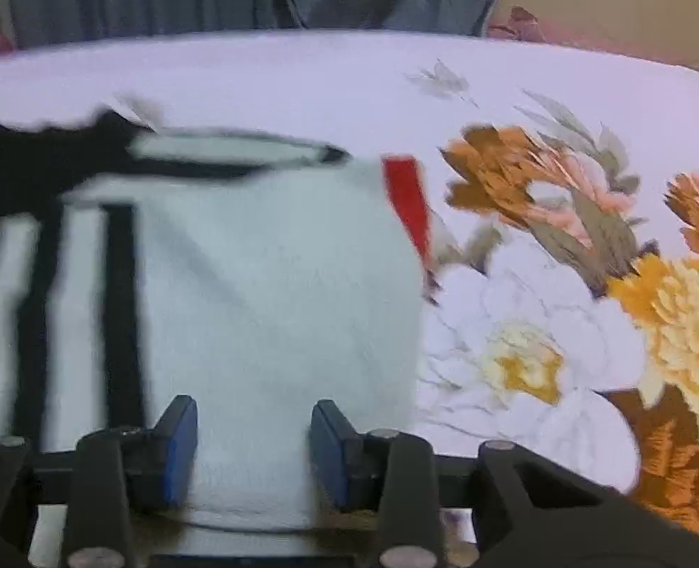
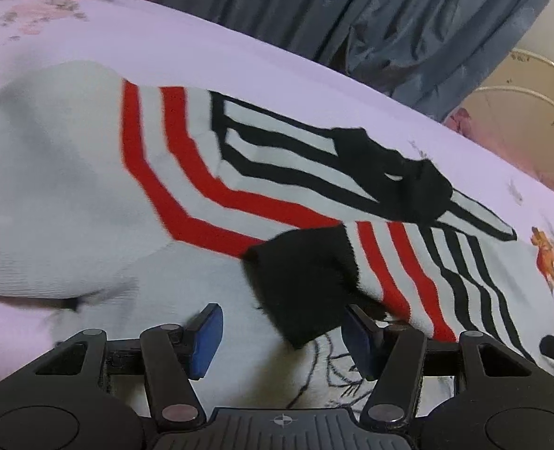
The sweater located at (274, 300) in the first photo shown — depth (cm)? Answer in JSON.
{"estimate_cm": 20.8}
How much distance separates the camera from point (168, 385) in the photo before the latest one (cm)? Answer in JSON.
{"estimate_cm": 17.9}
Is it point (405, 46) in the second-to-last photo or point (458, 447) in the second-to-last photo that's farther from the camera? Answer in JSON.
{"estimate": "point (405, 46) in the second-to-last photo"}
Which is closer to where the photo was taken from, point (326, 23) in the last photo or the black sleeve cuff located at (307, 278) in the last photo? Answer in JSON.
{"estimate": "black sleeve cuff located at (307, 278) in the last photo"}
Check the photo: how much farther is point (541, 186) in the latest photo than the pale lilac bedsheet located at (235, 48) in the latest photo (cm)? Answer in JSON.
{"estimate_cm": 19.0}
